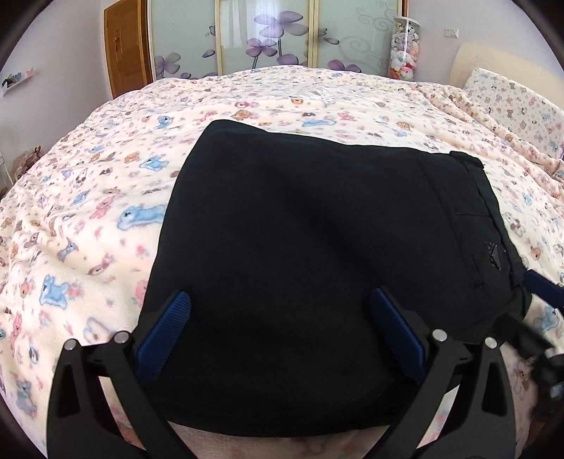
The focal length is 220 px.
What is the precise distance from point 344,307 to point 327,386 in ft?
0.14

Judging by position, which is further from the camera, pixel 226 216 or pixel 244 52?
pixel 244 52

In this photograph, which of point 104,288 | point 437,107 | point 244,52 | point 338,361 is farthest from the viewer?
point 244,52

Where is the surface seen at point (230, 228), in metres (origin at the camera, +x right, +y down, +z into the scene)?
(-0.031, -0.001, 0.128)

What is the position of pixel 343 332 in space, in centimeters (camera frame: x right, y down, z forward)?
(3.1, 5.1, 9.7)

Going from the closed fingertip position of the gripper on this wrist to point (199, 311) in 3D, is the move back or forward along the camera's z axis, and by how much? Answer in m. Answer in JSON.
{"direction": "back", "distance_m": 0.029}

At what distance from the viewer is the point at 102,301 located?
10.7 cm

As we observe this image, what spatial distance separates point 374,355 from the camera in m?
0.09

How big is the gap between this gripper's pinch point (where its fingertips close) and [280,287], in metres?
0.02

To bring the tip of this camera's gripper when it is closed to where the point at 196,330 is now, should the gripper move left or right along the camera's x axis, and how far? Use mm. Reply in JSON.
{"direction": "left", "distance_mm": 44}

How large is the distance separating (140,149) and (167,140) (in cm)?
5.1

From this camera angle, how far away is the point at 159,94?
61.4cm

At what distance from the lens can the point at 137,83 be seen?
1.59 meters

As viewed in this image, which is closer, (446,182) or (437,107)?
(446,182)

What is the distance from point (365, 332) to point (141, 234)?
17.1 centimetres

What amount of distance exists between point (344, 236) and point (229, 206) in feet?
0.25

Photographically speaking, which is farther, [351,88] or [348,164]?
[351,88]

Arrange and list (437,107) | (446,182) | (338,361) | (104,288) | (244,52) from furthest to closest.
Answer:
1. (244,52)
2. (437,107)
3. (446,182)
4. (104,288)
5. (338,361)

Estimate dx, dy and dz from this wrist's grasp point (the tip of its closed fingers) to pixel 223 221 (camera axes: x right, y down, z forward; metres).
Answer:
(-0.036, -0.041, 0.001)

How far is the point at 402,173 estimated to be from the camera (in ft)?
0.53

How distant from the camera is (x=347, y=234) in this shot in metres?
0.13

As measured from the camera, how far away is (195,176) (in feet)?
0.51

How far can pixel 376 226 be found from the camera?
12.8cm

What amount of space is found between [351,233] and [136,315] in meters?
0.15

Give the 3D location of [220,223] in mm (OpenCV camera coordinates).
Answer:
(-38, -5, 131)

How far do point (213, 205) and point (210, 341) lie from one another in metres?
0.09

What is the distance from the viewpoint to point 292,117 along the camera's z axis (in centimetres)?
33.7
